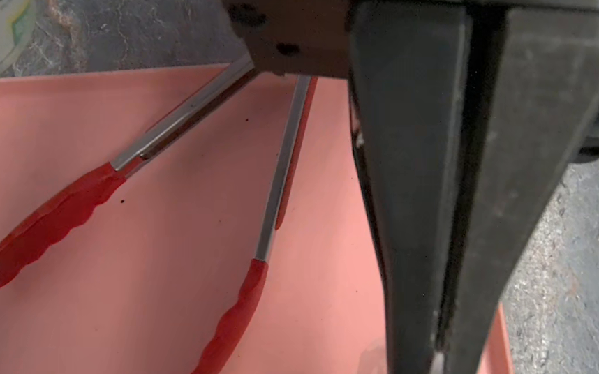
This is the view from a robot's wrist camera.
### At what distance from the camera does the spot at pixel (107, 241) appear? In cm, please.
26.8 cm

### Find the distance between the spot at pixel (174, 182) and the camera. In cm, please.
27.8 cm

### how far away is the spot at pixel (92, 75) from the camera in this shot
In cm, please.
29.1 cm

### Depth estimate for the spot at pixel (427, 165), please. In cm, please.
8.2 cm

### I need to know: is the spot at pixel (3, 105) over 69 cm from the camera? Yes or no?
no

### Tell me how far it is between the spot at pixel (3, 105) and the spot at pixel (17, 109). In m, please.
0.009 m

